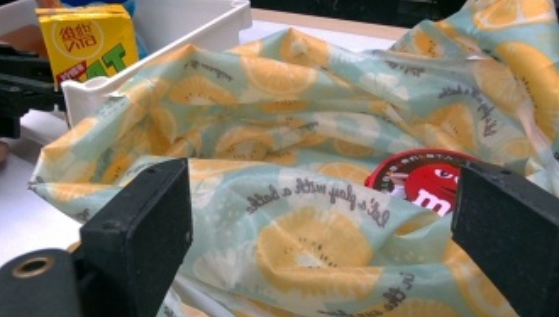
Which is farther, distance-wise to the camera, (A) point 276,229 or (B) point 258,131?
(B) point 258,131

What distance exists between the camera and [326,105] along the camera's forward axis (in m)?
0.265

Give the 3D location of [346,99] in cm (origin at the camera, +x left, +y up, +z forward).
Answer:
(-4.8, 4.2, 26.0)

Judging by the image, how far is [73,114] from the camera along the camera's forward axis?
10.70 inches

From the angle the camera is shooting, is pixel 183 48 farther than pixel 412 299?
Yes

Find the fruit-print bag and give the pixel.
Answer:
(337,233)

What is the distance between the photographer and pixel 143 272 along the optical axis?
0.226 feet

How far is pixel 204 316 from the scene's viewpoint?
7.10 inches

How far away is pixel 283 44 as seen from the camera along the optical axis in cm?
26.2

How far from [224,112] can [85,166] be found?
0.099 meters

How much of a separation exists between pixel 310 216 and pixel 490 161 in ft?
0.396

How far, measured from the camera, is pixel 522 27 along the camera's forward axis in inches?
6.12

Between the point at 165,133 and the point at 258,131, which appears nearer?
the point at 165,133

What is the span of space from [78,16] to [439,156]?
28.9 centimetres

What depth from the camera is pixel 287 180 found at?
131mm

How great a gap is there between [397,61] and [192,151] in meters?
0.151

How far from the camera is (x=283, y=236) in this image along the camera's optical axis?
5.05 inches

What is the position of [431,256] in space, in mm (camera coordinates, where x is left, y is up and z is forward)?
(-52, -33, 124)
